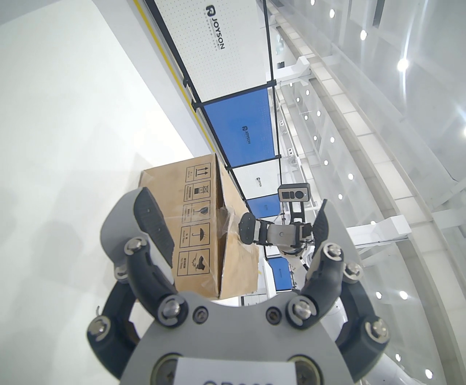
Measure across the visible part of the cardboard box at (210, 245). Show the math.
Physical size ≈ 24.6 cm
Opposite edges: (180, 162), (229, 297)
Size in pixels = √((229 − 180)² + (297 − 162)²) = 144 px
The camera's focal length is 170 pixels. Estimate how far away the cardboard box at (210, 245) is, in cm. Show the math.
Depth = focal length × physical size ÷ size in pixels = 170 × 24.6 ÷ 144 = 29.0 cm
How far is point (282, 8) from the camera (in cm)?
693.5
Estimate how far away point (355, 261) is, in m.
0.08
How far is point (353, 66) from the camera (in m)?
5.02
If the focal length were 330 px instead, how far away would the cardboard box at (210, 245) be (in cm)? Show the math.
Depth = focal length × physical size ÷ size in pixels = 330 × 24.6 ÷ 144 = 56.4 cm
